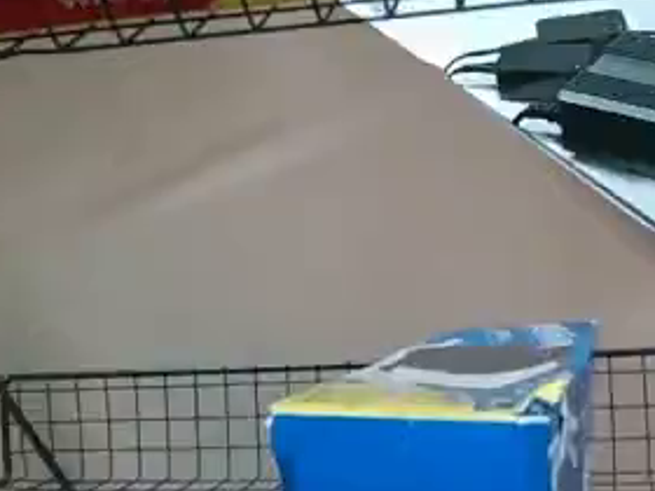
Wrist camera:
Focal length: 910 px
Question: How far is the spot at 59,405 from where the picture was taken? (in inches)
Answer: 25.2 in

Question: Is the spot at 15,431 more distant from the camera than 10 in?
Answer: Yes

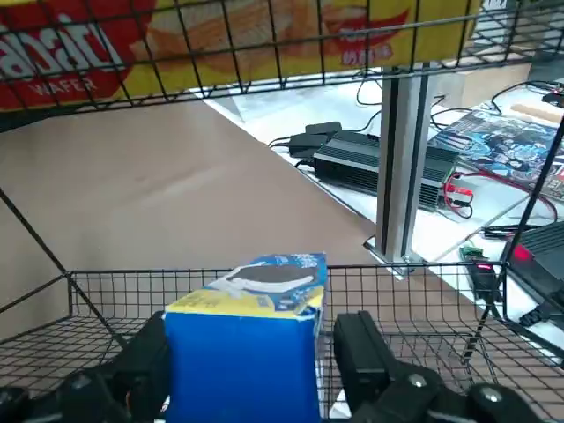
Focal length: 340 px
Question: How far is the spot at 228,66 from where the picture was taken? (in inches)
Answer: 4.3 in

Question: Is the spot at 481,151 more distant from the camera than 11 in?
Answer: Yes

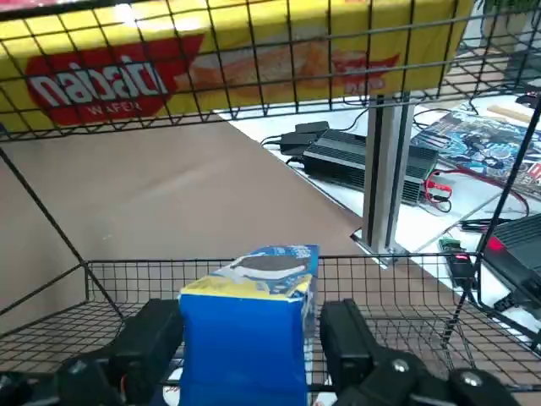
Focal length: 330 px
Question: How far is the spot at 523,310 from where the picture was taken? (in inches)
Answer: 16.6 in

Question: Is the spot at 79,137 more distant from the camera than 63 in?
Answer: No

